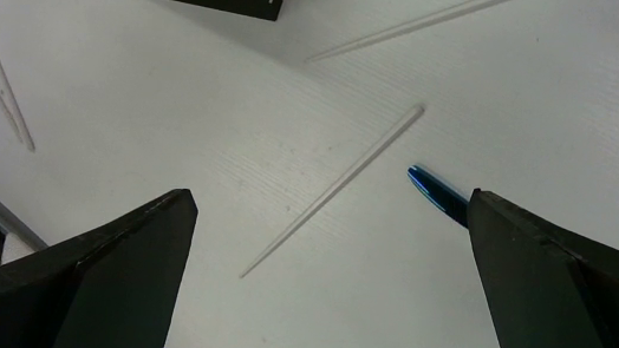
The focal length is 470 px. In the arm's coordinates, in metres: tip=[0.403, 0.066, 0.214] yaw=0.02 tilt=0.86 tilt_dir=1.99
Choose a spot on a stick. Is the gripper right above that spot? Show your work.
Stick: pixel (417, 112)
Where the gripper would land: (450, 141)
Gap right in the image ~ -0.025 m
Gap up in the image ~ 0.020 m
Image right, in the arm's axes = (cos(yaw), sin(yaw)) = (cos(0.02), sin(0.02)) = (1.000, 0.020)
Image up, in the arm's axes = (-sin(yaw), cos(yaw)) = (-0.020, 1.000)
Move = gap right * image right + gap up * image up = -0.025 * (1.000, 0.020) + 0.020 * (-0.020, 1.000) = (-0.025, 0.019) m
Target = tip + move = (0.403, 0.066) + (-0.025, 0.019) = (0.378, 0.085) m
Length of the move = sqrt((-0.025)**2 + 0.019**2) = 0.031 m
Lined up (within 0.02 m)? 0.031 >= 0.02, so no
